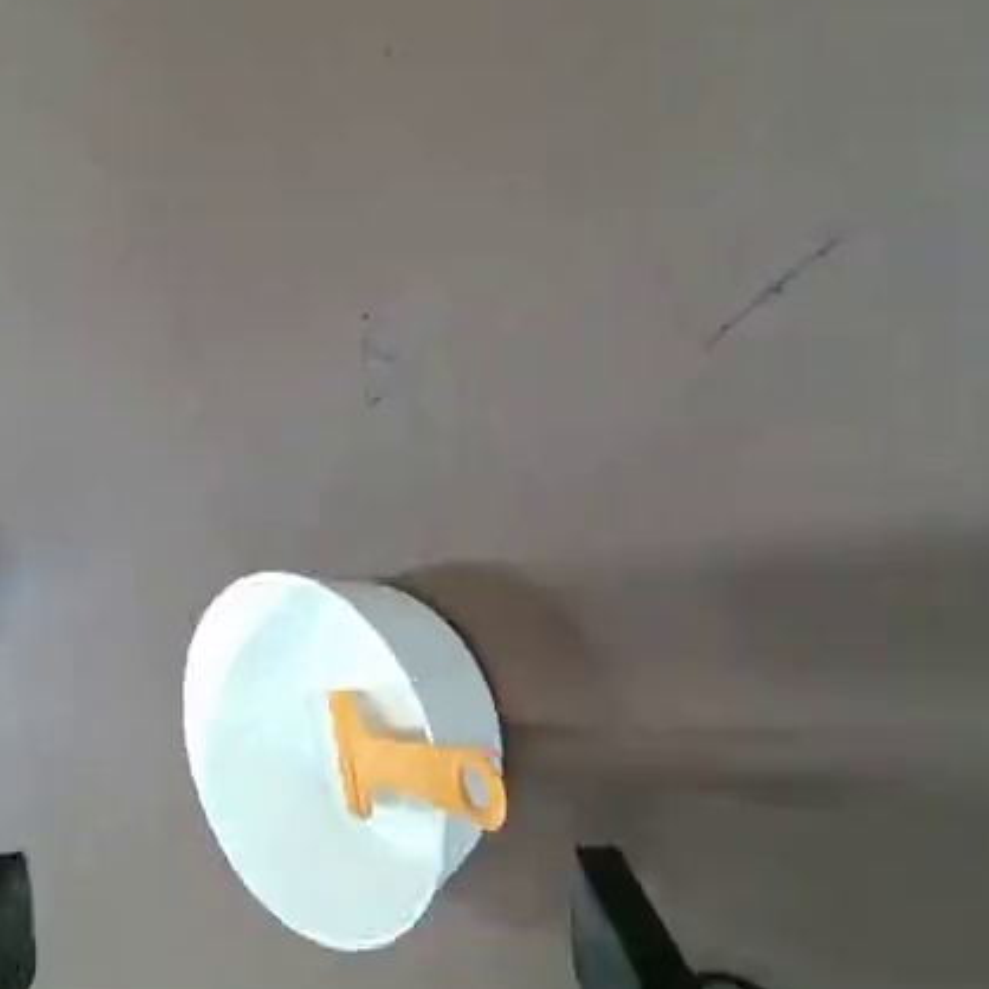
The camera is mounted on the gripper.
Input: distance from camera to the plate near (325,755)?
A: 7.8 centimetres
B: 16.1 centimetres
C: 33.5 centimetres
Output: C
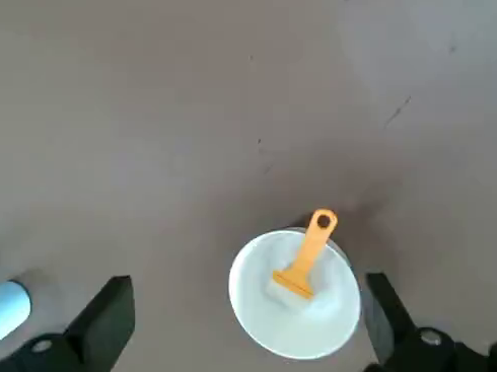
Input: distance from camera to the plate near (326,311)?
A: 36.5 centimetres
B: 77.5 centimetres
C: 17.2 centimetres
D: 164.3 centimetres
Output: A
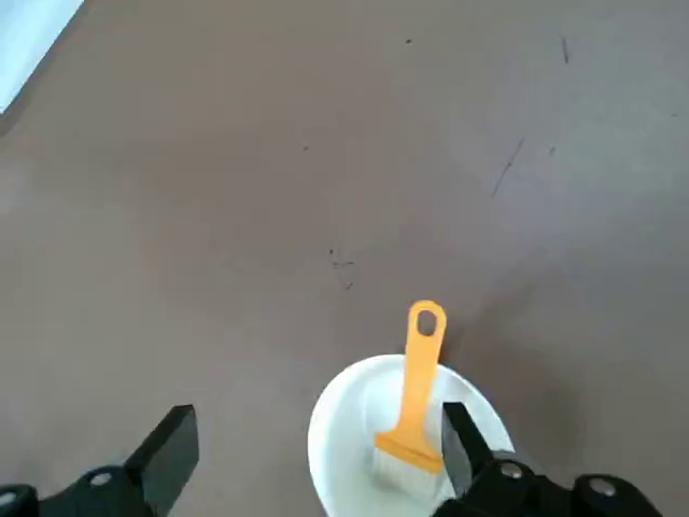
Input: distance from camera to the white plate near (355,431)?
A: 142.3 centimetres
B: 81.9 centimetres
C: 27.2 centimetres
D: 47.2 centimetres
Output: C
